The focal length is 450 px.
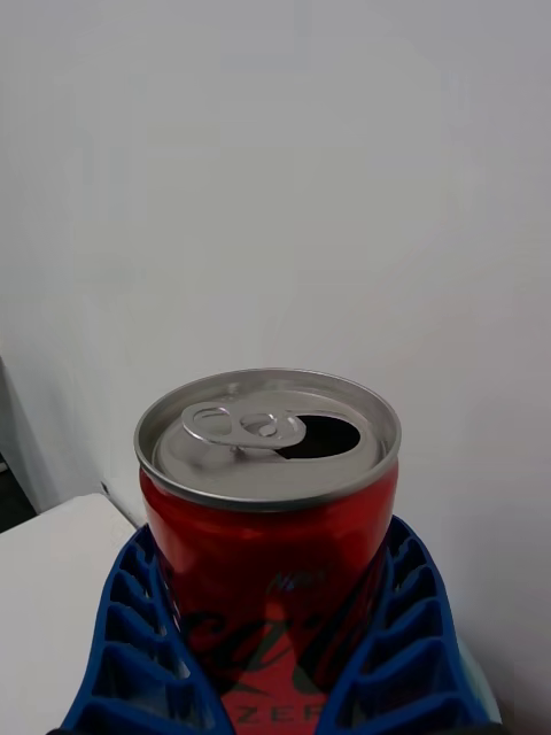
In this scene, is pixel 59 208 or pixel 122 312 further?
pixel 59 208

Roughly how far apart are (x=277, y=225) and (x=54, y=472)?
120.1 cm

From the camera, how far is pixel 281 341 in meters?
0.290

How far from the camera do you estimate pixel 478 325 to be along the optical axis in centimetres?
18.8

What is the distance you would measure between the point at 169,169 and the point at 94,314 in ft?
0.911

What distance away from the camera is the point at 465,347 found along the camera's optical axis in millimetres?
195

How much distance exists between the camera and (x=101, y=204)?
43.6 centimetres

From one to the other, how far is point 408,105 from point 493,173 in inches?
1.84

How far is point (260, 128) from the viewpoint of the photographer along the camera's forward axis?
0.247 metres

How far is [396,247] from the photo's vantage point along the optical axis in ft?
0.675

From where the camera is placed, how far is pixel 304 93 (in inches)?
8.57

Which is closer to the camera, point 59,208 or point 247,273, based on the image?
point 247,273

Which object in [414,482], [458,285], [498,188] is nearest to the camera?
[498,188]

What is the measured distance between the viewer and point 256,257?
283 mm

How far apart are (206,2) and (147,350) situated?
0.295 meters

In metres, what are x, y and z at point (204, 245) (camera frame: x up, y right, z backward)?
(0.090, -0.047, -0.323)

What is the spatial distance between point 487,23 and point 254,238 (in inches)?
6.17

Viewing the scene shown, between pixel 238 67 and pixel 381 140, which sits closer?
pixel 381 140

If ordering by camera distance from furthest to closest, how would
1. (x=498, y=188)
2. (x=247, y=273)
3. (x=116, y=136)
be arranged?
(x=116, y=136)
(x=247, y=273)
(x=498, y=188)

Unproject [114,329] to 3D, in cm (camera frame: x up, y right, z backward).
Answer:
(4.8, -17.8, -51.4)

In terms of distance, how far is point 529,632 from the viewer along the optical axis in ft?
0.707

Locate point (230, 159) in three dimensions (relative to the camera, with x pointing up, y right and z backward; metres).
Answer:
(0.129, -0.025, -0.274)

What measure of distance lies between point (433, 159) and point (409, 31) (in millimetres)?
48
